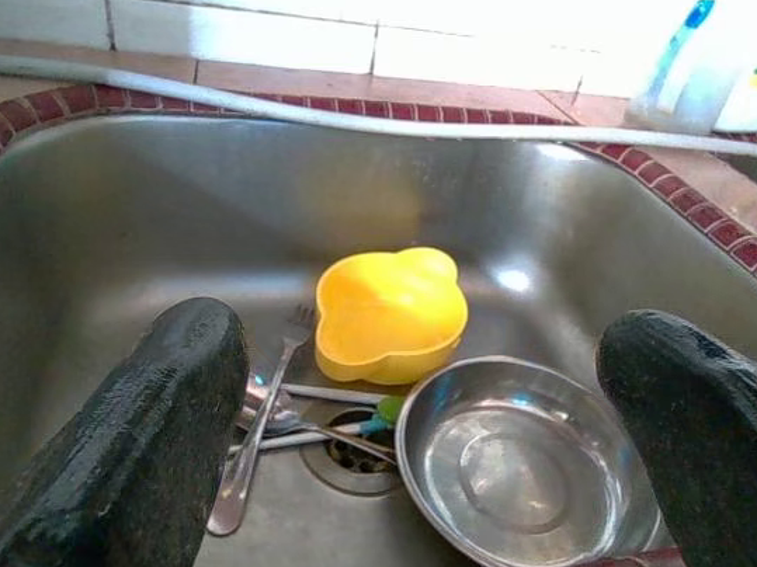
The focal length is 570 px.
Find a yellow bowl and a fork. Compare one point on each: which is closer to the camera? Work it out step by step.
Yellow bowl: at (392, 306), depth ≈ 42.0 cm
Fork: at (229, 508), depth ≈ 31.1 cm
Compare the depths: 31.1 < 42.0
Closer to the camera: fork
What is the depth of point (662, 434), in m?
0.085
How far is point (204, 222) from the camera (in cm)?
39.7
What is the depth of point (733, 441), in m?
0.070
